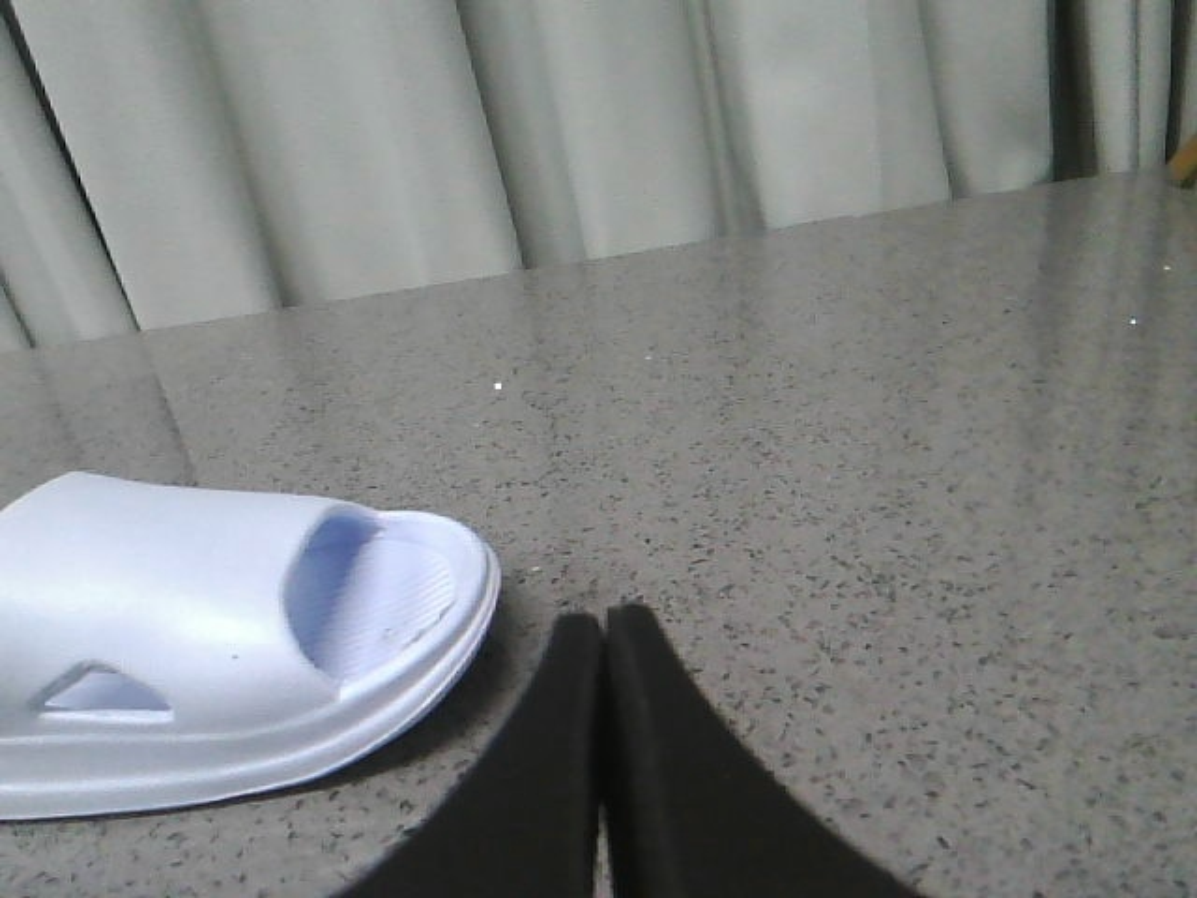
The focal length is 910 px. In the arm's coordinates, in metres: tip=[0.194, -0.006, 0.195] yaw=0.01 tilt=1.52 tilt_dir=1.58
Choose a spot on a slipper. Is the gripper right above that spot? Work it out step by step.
Slipper: pixel (206, 638)
Going straight down, the gripper lands: below the image
Gap right in the image ≈ -0.100 m
Gap up in the image ≈ 0.085 m
Image right, in the arm's axes = (cos(yaw), sin(yaw)) = (cos(0.01), sin(0.01)) = (1.000, 0.010)
Image up, in the arm's axes = (-sin(yaw), cos(yaw)) = (-0.010, 1.000)
Move = gap right × image right + gap up × image up = -0.100 × (1.000, 0.010) + 0.085 × (-0.010, 1.000) = (-0.101, 0.084) m
New position = tip + move = (0.194, -0.006) + (-0.101, 0.084) = (0.093, 0.078) m
Length of the move = √((-0.101)² + 0.084²) = 0.131 m
Lined up (within 0.02 m)? 0.131 ≥ 0.02, so no
